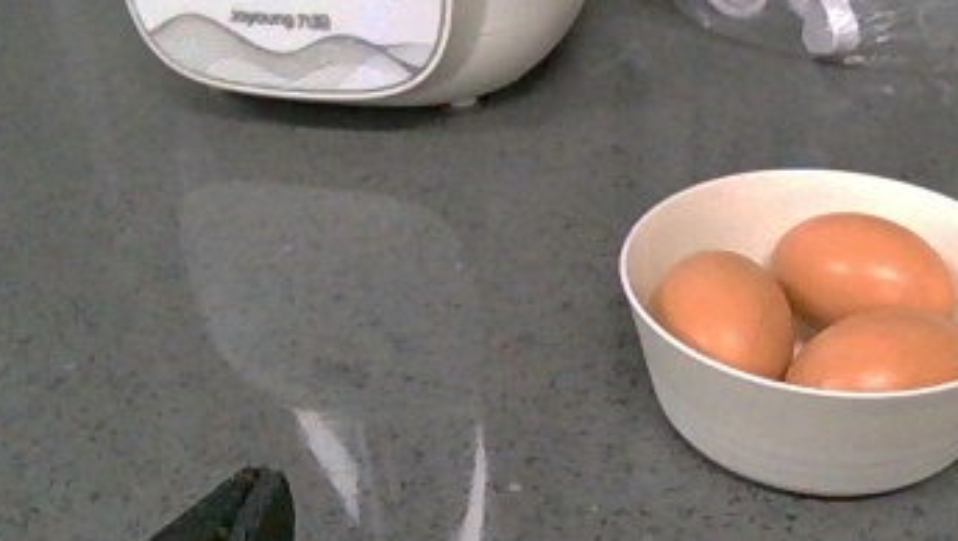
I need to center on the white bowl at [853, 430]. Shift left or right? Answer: right
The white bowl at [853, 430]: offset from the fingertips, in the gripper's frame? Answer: 4.6 cm to the right / 10.6 cm down / 13.9 cm forward
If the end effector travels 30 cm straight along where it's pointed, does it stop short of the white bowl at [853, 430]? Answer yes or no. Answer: no
